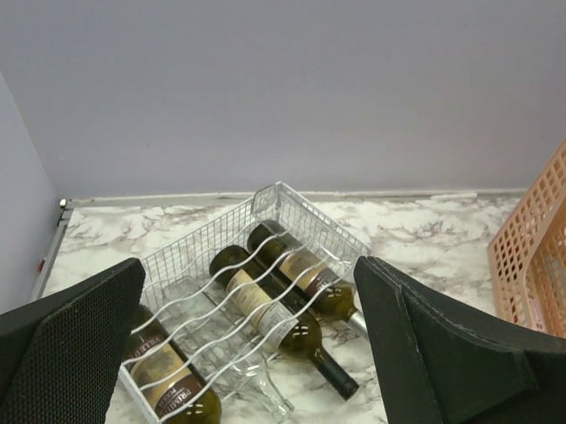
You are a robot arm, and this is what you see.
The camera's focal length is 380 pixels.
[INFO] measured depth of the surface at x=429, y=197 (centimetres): 91.9
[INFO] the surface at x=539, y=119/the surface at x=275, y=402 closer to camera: surface at x=275, y=402
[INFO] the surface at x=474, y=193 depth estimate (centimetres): 94.3
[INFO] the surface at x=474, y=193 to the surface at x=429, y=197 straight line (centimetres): 12.0
